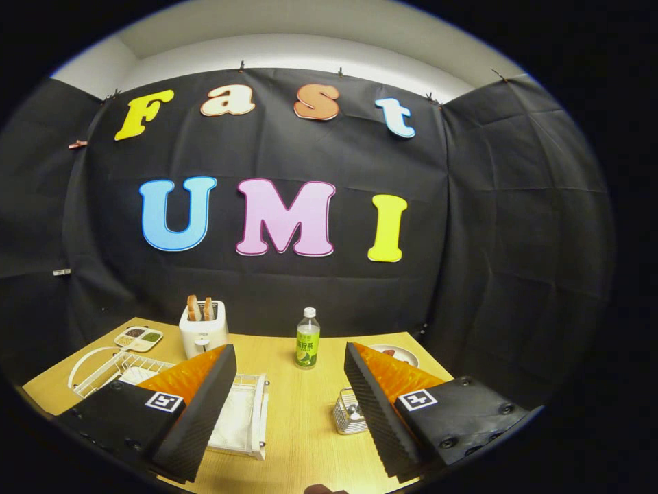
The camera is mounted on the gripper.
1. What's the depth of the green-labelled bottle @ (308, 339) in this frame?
Close to 19.8 inches.
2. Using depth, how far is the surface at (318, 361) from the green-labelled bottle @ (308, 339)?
I get 5.5 inches.
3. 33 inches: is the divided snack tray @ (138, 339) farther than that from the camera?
No
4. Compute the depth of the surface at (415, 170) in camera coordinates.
Around 35.2 inches.
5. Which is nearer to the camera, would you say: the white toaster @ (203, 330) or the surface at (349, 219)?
The white toaster @ (203, 330) is closer to the camera.
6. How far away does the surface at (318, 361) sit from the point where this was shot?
The depth is 22.4 inches.
